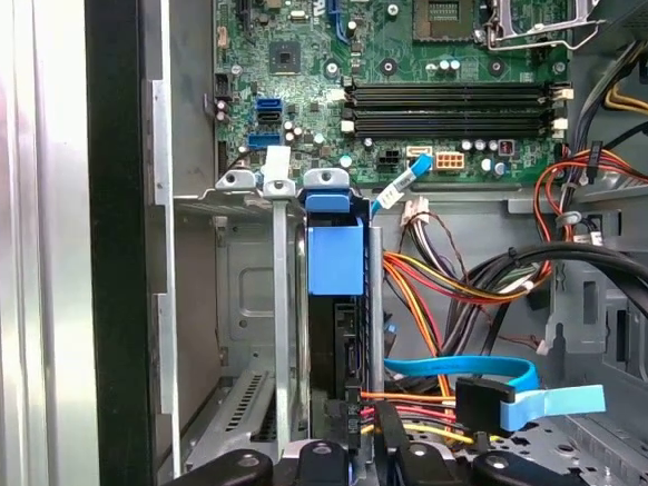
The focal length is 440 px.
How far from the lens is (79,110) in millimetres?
329

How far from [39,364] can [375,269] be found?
29.4 centimetres

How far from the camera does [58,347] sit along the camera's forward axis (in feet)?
1.09

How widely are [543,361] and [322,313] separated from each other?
229 millimetres

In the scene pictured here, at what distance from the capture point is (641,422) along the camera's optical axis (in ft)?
0.77

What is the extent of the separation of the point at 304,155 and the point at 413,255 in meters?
0.11

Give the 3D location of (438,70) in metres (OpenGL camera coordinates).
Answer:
(0.079, 0.120, -0.306)

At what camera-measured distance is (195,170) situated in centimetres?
26.9

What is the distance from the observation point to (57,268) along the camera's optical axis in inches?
13.04

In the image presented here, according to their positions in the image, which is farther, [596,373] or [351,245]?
[596,373]

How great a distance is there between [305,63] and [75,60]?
174 mm

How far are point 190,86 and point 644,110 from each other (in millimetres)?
269

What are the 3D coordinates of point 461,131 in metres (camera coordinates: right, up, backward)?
(0.094, 0.076, -0.300)

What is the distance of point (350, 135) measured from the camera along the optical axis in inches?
12.07

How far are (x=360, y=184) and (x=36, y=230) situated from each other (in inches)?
9.62

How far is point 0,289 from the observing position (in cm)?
33.1

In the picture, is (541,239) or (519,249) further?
(541,239)

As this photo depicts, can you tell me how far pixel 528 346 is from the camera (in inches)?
12.72

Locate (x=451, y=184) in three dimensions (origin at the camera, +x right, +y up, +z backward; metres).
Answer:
(0.091, 0.042, -0.314)

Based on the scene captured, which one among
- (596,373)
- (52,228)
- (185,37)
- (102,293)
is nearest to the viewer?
(102,293)

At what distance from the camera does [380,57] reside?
1.007 ft

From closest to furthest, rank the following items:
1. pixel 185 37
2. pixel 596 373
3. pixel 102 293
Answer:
pixel 102 293 → pixel 185 37 → pixel 596 373

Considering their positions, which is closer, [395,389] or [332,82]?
[395,389]
